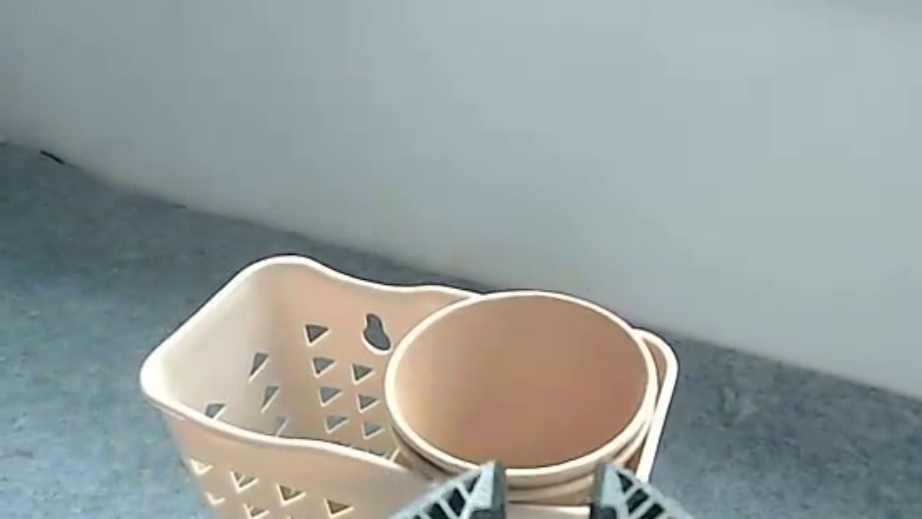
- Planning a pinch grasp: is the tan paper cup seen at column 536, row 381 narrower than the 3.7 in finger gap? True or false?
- True.
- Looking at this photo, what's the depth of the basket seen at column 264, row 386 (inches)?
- It's about 11 in away.
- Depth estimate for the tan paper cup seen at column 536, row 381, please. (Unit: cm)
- Maybe 25 cm.
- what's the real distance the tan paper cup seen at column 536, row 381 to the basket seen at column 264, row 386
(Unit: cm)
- About 10 cm.
